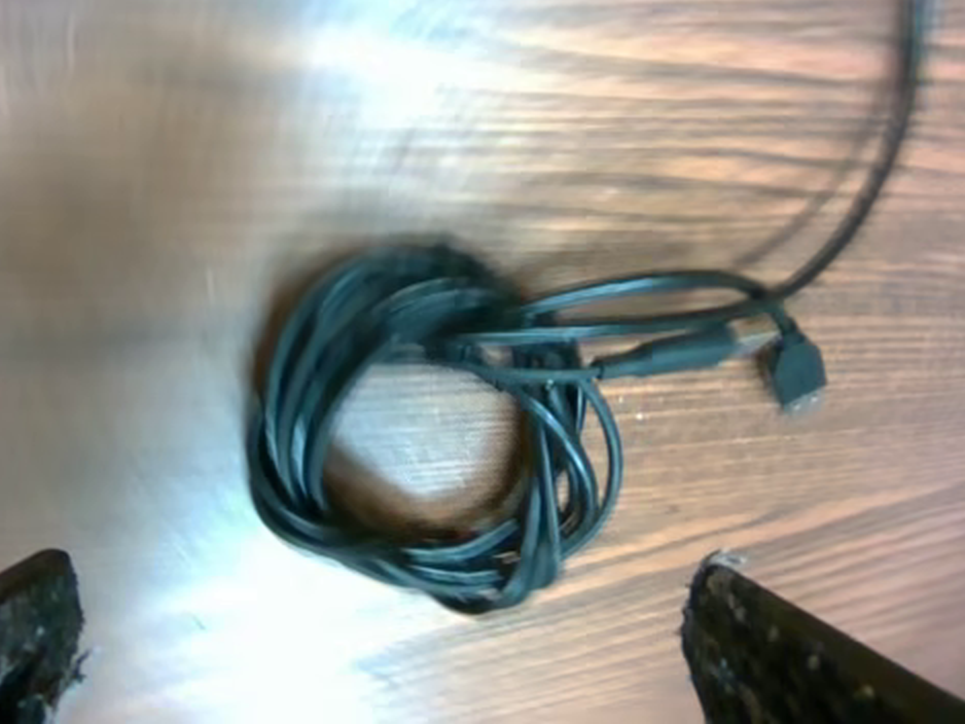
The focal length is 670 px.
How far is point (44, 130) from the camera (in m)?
0.160
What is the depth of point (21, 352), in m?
0.177
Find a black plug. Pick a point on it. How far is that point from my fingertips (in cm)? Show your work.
Where the fingertips would meet: at (384, 591), depth ≈ 9.5 cm
Black plug: at (793, 356), depth ≈ 22.3 cm
Ahead = object depth − fingertip depth = 22.3 − 9.5 = 12.8 cm
Right of the fingertips ≈ 13.6 cm
Down from the fingertips ≈ -3.3 cm
Total distance = √(ahead² + right² + down²) = √(12.8² + 13.6² + (-3.3)²) = 19.0 cm
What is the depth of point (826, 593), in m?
0.274
